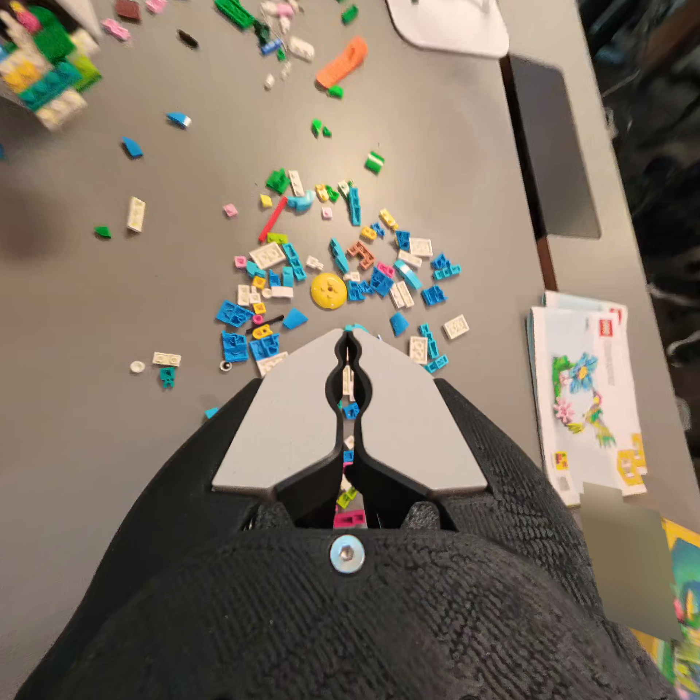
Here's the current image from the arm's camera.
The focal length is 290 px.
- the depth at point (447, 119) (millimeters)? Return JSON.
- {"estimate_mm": 331}
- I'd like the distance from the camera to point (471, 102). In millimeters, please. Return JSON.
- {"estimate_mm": 347}
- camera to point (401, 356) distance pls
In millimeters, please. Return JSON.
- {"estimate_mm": 104}
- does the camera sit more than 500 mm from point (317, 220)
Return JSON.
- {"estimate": false}
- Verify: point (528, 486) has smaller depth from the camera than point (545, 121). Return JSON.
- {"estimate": true}
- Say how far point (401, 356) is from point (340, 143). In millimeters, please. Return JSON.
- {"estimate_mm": 273}
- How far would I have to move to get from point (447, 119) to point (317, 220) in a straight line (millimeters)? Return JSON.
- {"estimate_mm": 212}
